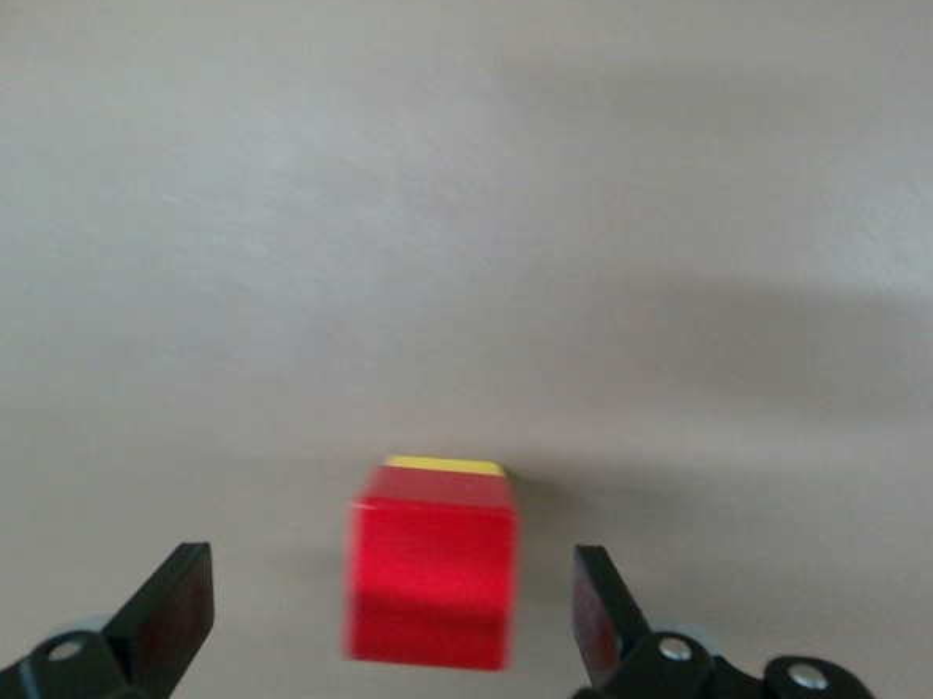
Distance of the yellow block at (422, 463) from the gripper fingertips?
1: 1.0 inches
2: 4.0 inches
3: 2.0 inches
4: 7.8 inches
2
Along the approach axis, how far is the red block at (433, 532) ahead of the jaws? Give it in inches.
1.0 inches.
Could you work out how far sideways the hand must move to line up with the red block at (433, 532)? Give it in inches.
0.4 inches right.
